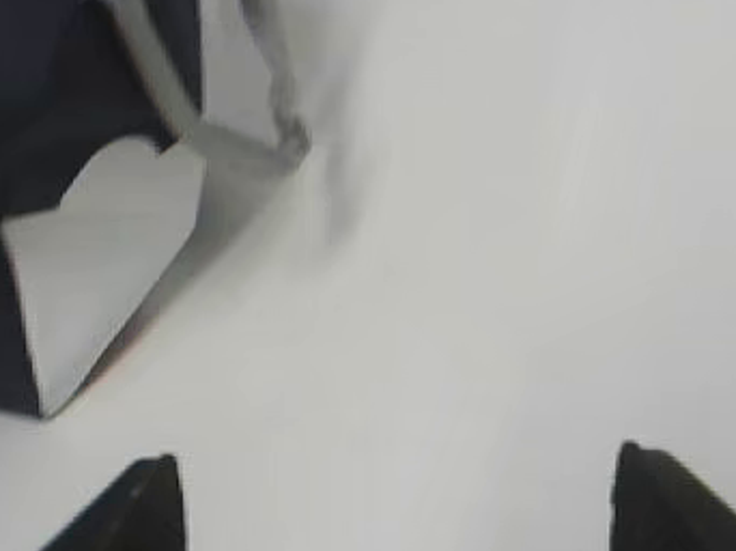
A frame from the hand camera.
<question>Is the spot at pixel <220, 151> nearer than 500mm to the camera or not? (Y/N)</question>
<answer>Y</answer>
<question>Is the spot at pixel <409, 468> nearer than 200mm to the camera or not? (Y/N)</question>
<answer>N</answer>
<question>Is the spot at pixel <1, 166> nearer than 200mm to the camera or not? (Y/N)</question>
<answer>N</answer>
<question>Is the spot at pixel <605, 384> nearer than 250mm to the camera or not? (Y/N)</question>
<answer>N</answer>
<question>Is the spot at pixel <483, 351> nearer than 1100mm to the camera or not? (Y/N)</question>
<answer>Y</answer>
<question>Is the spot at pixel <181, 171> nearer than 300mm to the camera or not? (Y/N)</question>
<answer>N</answer>
